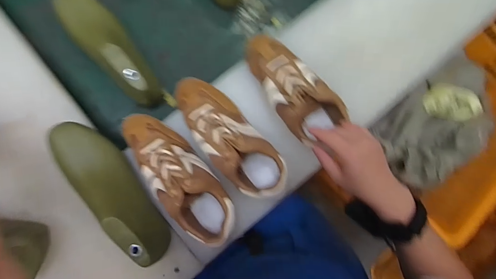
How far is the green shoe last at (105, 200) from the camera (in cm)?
43.6
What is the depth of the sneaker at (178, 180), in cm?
45.7
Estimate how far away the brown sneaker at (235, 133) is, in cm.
47.5
